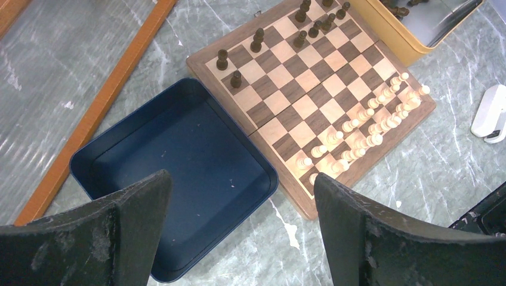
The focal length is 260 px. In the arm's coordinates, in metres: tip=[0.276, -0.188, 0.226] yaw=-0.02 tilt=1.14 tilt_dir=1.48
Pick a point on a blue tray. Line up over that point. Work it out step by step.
Blue tray: pixel (179, 136)
Where the gripper would land: (223, 195)
Offset right in the picture ≈ -0.066 m
Offset up in the picture ≈ 0.081 m
Picture right, in the arm's axes = (cos(yaw), sin(yaw)) = (cos(-0.02), sin(-0.02)) = (1.000, -0.020)
Picture up, in the arm's axes = (-sin(yaw), cos(yaw)) = (0.020, 1.000)
Move = offset right × picture right + offset up × picture up = -0.066 × (1.000, -0.020) + 0.081 × (0.020, 1.000) = (-0.064, 0.082) m
Target = tip + move = (0.276, -0.188) + (-0.064, 0.082) = (0.212, -0.106) m
Distance to move = √((-0.064)² + 0.082²) = 0.104 m
Lined up before the move (within 0.02 m)? 0.104 ≥ 0.02, so no
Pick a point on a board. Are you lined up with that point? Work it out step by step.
Board: pixel (309, 84)
Where the gripper would land: (223, 195)
Offset right in the picture ≈ 0.122 m
Offset up in the picture ≈ 0.164 m
Picture right, in the arm's axes = (cos(yaw), sin(yaw)) = (cos(-0.02), sin(-0.02)) = (1.000, -0.020)
Picture up, in the arm's axes = (-sin(yaw), cos(yaw)) = (0.020, 1.000)
Move = offset right × picture right + offset up × picture up = 0.122 × (1.000, -0.020) + 0.164 × (0.020, 1.000) = (0.125, 0.162) m
Target = tip + move = (0.276, -0.188) + (0.125, 0.162) = (0.401, -0.026) m
Distance to move = √(0.125² + 0.162²) = 0.205 m
Lined up (within 0.02 m)? 0.205 ≥ 0.02, so no
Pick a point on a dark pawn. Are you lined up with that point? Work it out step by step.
Dark pawn: pixel (222, 62)
Where the gripper would land: (223, 195)
Offset right in the picture ≈ -0.012 m
Offset up in the picture ≈ 0.181 m
Picture right, in the arm's axes = (cos(yaw), sin(yaw)) = (cos(-0.02), sin(-0.02)) = (1.000, -0.020)
Picture up, in the arm's axes = (-sin(yaw), cos(yaw)) = (0.020, 1.000)
Move = offset right × picture right + offset up × picture up = -0.012 × (1.000, -0.020) + 0.181 × (0.020, 1.000) = (-0.008, 0.181) m
Target = tip + move = (0.276, -0.188) + (-0.008, 0.181) = (0.268, -0.007) m
Distance to move = √((-0.008)² + 0.181²) = 0.181 m
Lined up (within 0.02 m)? 0.181 ≥ 0.02, so no
